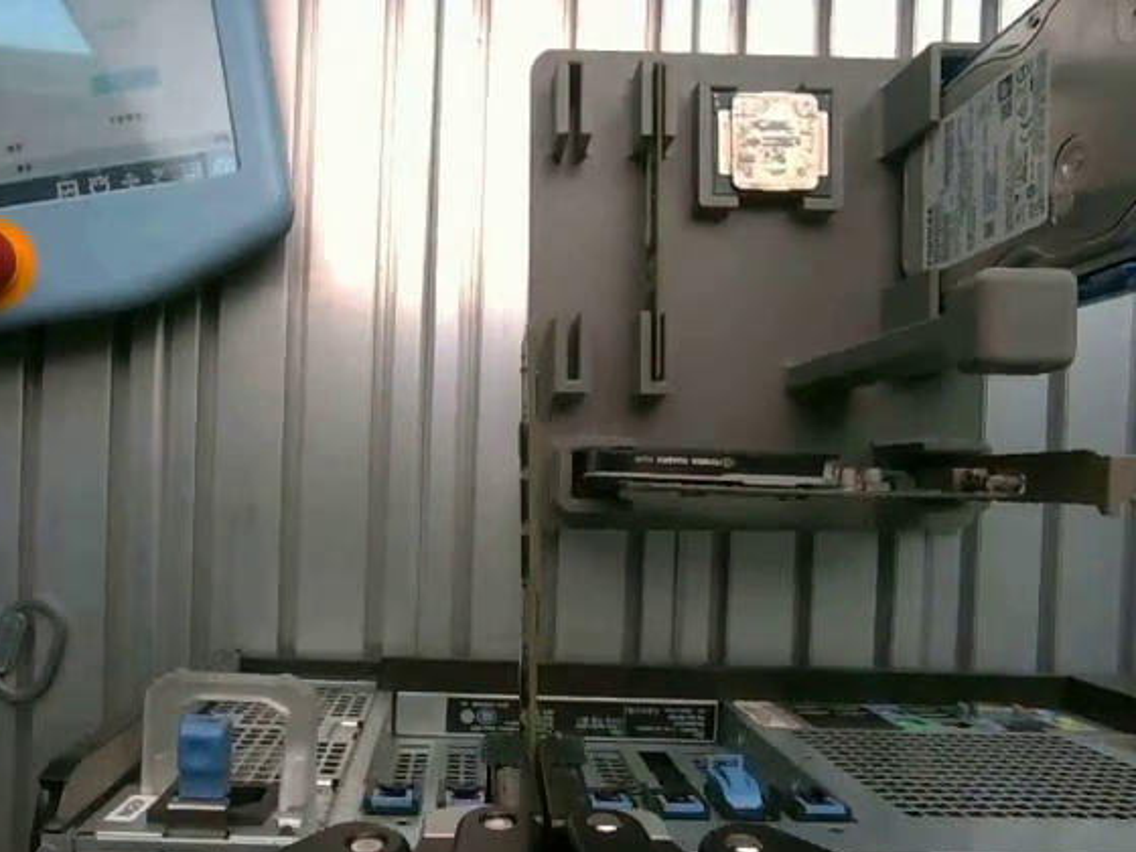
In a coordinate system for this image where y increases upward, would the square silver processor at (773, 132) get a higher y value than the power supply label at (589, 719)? yes
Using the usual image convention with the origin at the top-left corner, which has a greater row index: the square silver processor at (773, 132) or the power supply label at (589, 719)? the power supply label
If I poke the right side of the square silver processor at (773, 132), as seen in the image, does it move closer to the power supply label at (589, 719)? yes
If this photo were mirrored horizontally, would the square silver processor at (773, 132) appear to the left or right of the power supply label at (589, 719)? left
